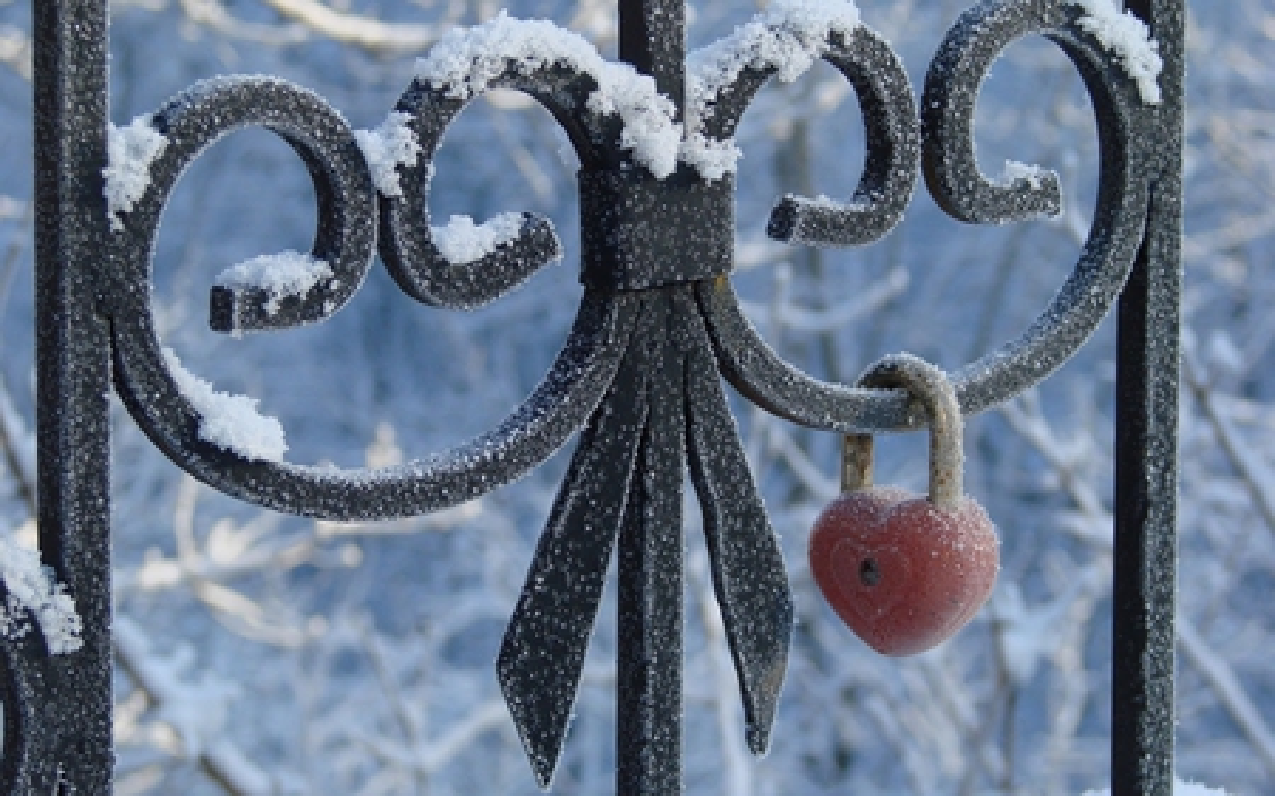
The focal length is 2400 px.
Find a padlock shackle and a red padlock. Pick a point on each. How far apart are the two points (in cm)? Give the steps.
Padlock shackle: at (939, 426), depth ≈ 56.7 cm
Red padlock: at (905, 531), depth ≈ 56.4 cm
Difference in the image plane ≈ 2.6 cm
Depth difference = 56.7 - 56.4 = 0.3 cm
Total distance = √(difference in the image plane² + depth difference²) = √(2.6² + 0.3²) = 2.6 cm
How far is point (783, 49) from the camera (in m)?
0.53
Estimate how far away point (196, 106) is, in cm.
46.8
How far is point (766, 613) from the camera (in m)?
0.55
